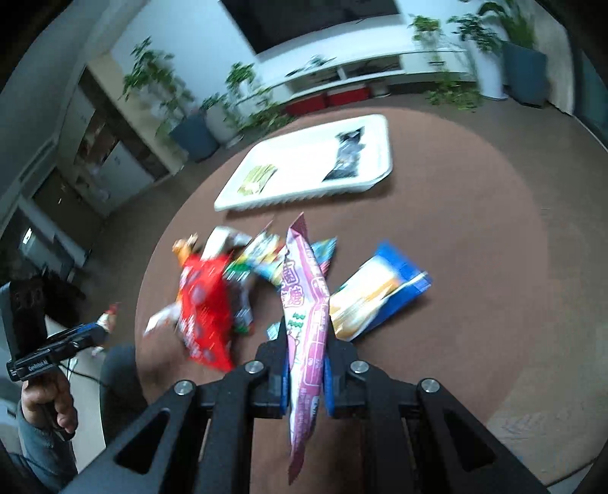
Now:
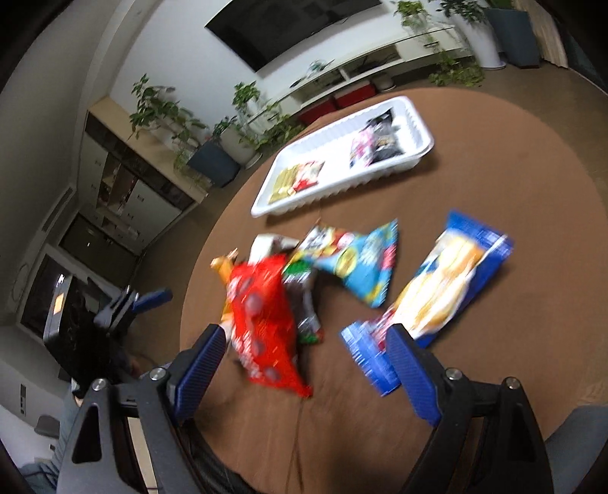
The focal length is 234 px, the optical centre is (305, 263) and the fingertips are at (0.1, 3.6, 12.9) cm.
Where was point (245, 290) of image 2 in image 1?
[193, 281]
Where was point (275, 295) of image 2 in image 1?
[216, 290]
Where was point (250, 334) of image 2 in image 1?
[193, 319]
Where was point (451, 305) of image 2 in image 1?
[360, 323]
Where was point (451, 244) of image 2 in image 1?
[373, 271]
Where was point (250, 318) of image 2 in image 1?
[194, 306]
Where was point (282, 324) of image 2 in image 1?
[219, 315]
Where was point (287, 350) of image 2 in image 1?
[221, 337]
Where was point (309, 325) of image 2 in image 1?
[243, 318]
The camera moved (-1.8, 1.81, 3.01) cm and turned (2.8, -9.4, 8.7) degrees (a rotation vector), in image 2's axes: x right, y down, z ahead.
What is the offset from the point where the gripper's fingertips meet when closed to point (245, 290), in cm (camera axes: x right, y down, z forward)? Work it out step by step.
In image 1: (193, 281)
Lens distortion: too large to triangulate
Estimated depth: about 17.7 cm
Right of the camera: about -4.7 cm
Down from the camera: about 2.1 cm
Offset = (right, down, depth) - fingertips = (-4.7, 2.1, 17.7) - (0.1, 3.6, 12.9) = (-4.8, -1.5, 4.8) cm
Would closing now pinch that exact spot? no
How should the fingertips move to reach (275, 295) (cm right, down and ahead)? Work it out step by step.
In image 1: (216, 290)
Lens distortion: too large to triangulate
Estimated depth: about 17.4 cm
Right of the camera = (x - centre x) * depth / focal length = (275 - 305) * 17.4 / 234 = -2.2 cm
Down from the camera = (y - centre y) * depth / focal length = (295 - 263) * 17.4 / 234 = 2.4 cm
Offset = (right, down, depth) - fingertips = (-2.2, 2.4, 17.4) - (0.1, 3.6, 12.9) = (-2.3, -1.2, 4.5) cm
Would closing now pinch that exact spot? no
